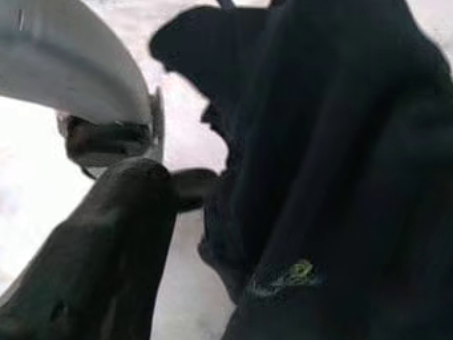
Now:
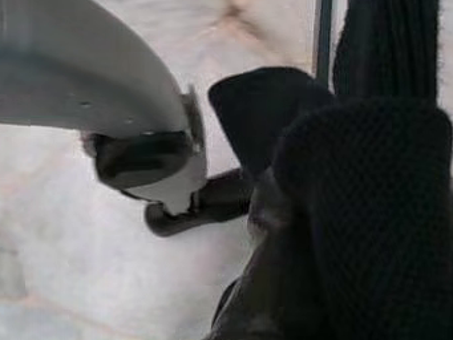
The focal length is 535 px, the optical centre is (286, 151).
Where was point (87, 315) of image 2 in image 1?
hidden
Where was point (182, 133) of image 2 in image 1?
[145, 127]
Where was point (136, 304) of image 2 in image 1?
hidden
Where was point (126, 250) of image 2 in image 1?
hidden
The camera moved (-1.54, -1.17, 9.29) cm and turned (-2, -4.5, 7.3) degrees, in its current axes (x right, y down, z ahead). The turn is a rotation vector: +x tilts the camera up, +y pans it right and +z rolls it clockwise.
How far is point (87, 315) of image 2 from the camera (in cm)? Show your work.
In image 1: hidden, so can't triangulate
Depth by eye ~ 75.3 cm
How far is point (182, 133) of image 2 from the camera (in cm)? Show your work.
In image 1: (145, 127)
Lens distortion: small
Without the rotation = (145, 127) rotated by (2, 4.5, -7.3) degrees = (186, 124)
Parallax in y = 124 - 133 = -9 px, too small to triangulate
Depth by eye ~ 43.9 cm
